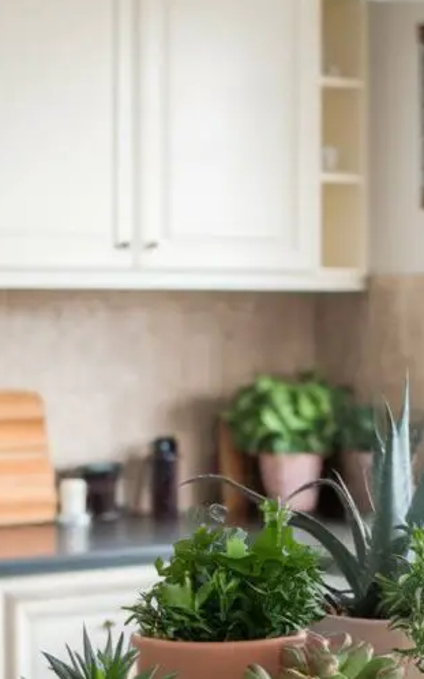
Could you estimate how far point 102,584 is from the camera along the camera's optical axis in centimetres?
389

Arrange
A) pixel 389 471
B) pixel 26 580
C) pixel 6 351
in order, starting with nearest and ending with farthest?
pixel 389 471 → pixel 26 580 → pixel 6 351

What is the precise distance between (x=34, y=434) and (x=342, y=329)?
96 centimetres

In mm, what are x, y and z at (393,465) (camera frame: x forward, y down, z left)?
(1786, 126, -181)

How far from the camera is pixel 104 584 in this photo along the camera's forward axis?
3888 mm

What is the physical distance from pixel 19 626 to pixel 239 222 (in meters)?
1.21

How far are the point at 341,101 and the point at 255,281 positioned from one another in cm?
62

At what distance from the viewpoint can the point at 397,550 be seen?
1.75 m

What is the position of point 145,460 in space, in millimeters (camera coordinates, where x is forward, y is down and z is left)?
(4700, 316, 175)

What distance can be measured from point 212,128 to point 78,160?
377mm

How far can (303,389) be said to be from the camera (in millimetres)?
4701

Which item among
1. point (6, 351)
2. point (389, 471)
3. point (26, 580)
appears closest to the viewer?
point (389, 471)

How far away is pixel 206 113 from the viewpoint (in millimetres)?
4388

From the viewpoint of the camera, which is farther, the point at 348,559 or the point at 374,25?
the point at 374,25

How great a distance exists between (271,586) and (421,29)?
3084mm

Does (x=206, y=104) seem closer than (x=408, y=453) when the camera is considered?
No

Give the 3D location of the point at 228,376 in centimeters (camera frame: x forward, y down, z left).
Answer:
(485, 10, -4)

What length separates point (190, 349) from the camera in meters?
4.78

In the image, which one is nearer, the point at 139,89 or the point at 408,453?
the point at 408,453

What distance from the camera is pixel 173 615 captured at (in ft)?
5.46

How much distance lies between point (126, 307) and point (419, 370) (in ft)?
2.54

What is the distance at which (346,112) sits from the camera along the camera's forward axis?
4776 millimetres

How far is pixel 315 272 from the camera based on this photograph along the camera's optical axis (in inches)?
181
